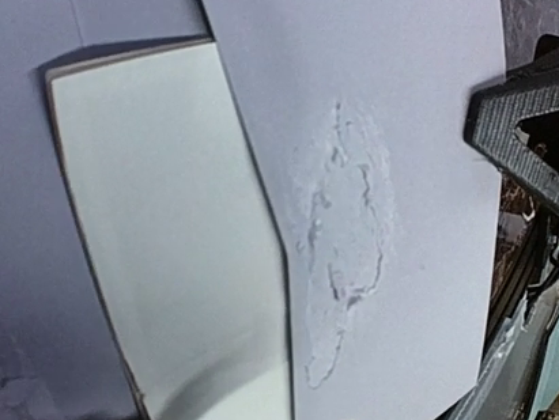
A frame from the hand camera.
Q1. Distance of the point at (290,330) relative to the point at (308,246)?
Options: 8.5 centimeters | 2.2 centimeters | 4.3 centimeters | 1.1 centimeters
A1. 2.2 centimeters

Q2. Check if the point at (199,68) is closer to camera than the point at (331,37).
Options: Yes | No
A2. Yes

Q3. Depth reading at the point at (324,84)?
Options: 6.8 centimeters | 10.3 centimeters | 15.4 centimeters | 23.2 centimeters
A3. 10.3 centimeters

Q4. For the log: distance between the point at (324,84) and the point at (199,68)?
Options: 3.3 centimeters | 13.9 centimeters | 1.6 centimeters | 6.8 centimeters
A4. 3.3 centimeters

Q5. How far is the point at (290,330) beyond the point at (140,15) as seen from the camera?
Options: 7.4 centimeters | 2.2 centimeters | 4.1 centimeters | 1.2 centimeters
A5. 4.1 centimeters

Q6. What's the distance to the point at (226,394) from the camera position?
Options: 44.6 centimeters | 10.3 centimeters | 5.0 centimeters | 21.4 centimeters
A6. 10.3 centimeters

